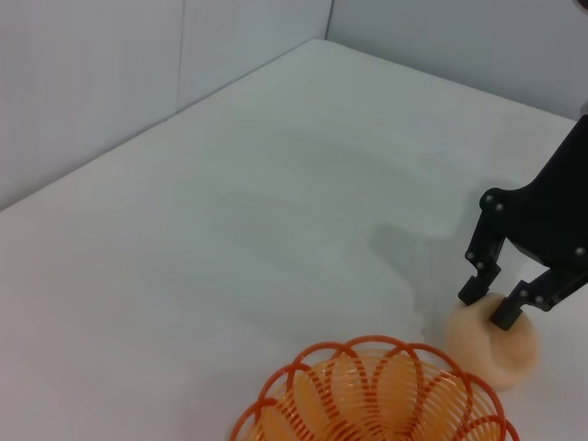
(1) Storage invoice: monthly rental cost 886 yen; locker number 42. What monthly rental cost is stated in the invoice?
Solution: The stated monthly rental cost is 886 yen.
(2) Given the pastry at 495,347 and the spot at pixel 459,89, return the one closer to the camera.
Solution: the pastry at 495,347
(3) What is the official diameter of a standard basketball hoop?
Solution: A standard basketball hoop has an inside diameter of 18 inches, or about 46 centimetres.
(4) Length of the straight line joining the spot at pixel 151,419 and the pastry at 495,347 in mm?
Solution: about 217 mm
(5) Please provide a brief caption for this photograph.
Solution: Black gripper near an orange basket
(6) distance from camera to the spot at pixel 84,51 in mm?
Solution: about 462 mm
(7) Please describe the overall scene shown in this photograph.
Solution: The photograph shows a largely empty white surface bordered by pale walls. An orange basket with a looped rim is partly visible at the bottom, and a black gripper reaches in from the right, touching a small, pale tan object.
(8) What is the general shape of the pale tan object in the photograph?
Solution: Rounded
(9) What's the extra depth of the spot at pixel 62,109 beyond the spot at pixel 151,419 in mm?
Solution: about 132 mm
